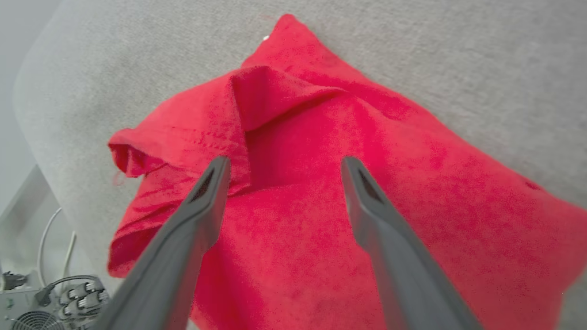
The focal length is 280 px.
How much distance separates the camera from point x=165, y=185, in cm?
around 15.5 centimetres

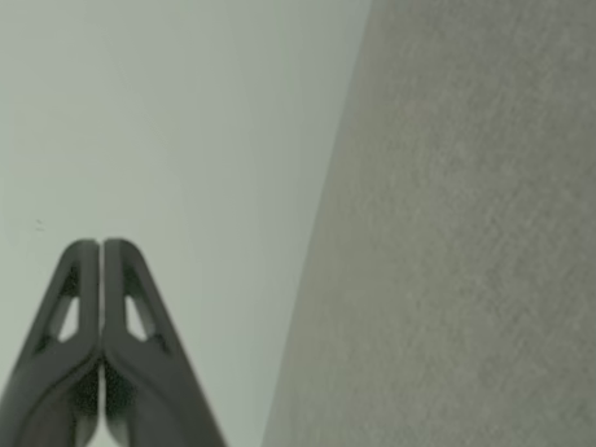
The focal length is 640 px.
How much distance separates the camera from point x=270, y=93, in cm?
around 64.8 centimetres

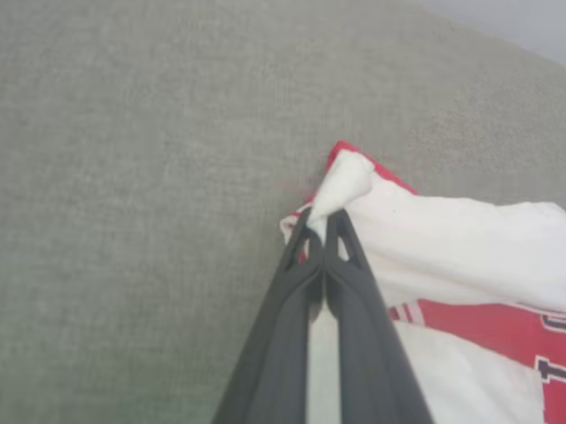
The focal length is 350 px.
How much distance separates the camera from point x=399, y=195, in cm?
around 14.9 centimetres

